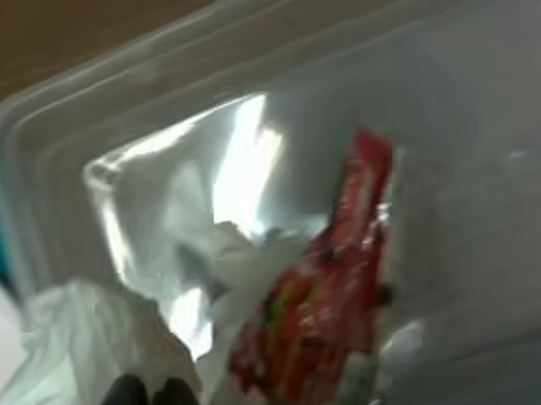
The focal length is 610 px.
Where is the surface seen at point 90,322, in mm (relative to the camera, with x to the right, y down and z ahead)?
(-33, 22, 108)

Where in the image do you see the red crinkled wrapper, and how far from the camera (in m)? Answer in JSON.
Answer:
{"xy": [320, 303], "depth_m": 0.264}

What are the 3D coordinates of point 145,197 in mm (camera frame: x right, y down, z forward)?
(-65, -2, 308)

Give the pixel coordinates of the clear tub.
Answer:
(527,99)

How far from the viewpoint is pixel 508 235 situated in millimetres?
317

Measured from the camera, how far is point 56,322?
0.110m

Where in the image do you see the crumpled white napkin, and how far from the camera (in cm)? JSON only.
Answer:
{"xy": [95, 335], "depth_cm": 10.7}

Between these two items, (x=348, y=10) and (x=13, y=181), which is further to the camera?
(x=348, y=10)

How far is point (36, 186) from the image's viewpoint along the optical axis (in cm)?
22.7

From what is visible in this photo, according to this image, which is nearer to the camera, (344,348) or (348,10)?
(344,348)

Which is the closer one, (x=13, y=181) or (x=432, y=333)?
(x=13, y=181)

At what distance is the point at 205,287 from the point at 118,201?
0.063 meters

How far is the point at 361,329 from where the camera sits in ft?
0.868

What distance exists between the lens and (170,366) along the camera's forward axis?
10.7 centimetres

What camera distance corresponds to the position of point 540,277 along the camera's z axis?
1.036ft

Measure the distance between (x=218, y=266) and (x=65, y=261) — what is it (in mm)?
82

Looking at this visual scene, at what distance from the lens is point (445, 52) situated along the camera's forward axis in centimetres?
32.3

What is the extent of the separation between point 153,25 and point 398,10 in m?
0.127

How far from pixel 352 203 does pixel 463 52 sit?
0.104 metres

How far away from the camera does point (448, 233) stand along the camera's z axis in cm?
31.6
